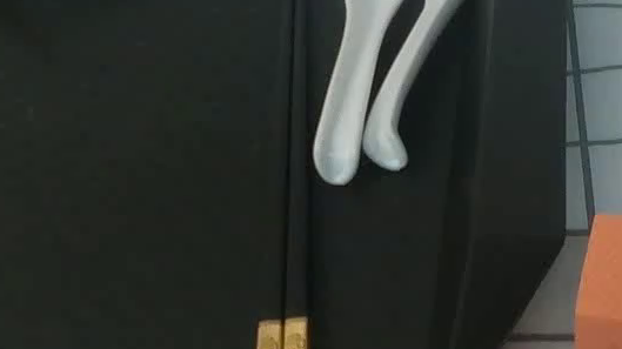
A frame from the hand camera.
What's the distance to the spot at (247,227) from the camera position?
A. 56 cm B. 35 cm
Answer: B. 35 cm
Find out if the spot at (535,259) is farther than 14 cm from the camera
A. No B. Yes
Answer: B. Yes
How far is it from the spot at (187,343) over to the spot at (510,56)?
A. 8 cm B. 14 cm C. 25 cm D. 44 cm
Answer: B. 14 cm
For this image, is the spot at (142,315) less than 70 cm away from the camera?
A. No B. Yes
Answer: B. Yes
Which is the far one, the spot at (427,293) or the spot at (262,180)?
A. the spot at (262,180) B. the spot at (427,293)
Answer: A. the spot at (262,180)
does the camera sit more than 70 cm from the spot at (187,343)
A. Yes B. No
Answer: B. No
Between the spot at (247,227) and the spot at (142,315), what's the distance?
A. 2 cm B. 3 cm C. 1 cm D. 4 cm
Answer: D. 4 cm
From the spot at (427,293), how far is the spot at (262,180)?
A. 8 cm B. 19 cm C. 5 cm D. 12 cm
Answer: A. 8 cm
